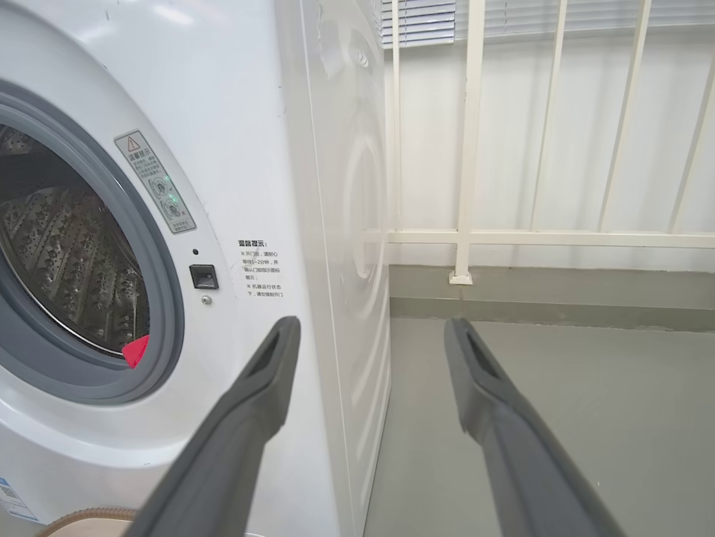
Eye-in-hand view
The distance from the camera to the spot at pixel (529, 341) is 40.3 inches.
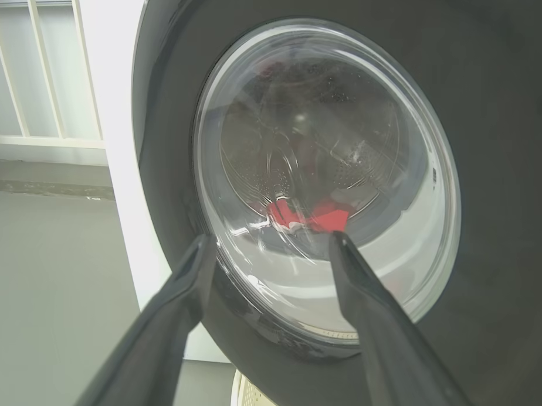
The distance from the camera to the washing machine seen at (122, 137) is 16.1 inches.
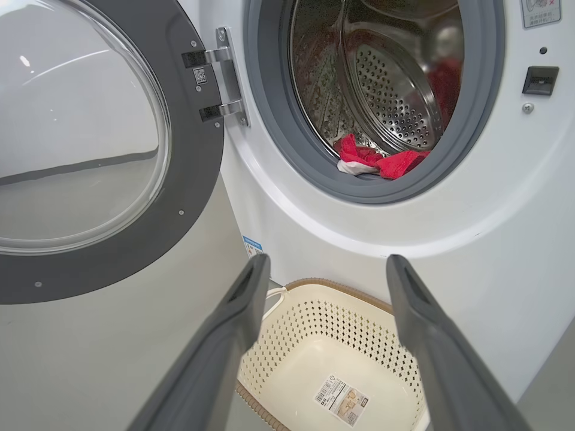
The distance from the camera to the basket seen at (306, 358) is 21.8 inches.
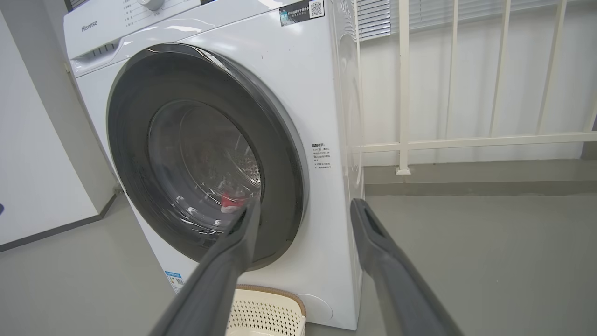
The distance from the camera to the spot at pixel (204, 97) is 16.1 inches.
